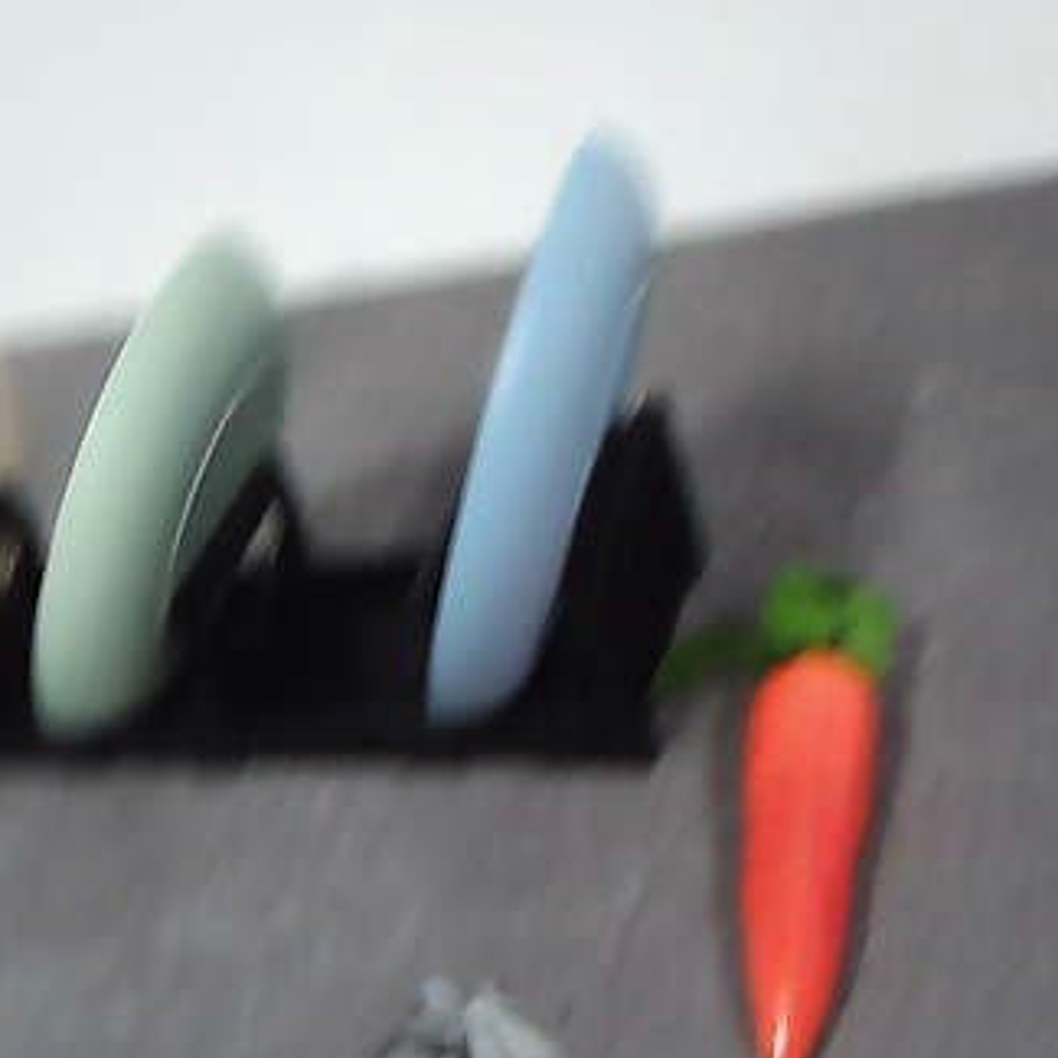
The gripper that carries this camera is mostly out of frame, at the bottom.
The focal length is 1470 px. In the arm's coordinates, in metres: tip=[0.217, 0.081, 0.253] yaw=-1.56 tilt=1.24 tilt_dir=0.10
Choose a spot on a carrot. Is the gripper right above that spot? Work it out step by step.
Carrot: at (808, 814)
Going straight down, the gripper lands: below the image
Error right in the image ≈ 0.051 m
Error up in the image ≈ 0.227 m
Image right, in the arm's axes = (cos(yaw), sin(yaw)) = (cos(-1.56), sin(-1.56)) = (0.011, -1.000)
Image up, in the arm's axes = (-sin(yaw), cos(yaw)) = (1.000, 0.011)
Move = error right · image right + error up · image up = 0.051 · (0.011, -1.000) + 0.227 · (1.000, 0.011) = (0.228, -0.049) m
Goal = tip + move = (0.217, 0.081) + (0.228, -0.049) = (0.445, 0.032) m
Distance to move = √(0.228² + (-0.049)²) = 0.233 m
Lined up (within 0.02 m)? 0.233 ≥ 0.02, so no
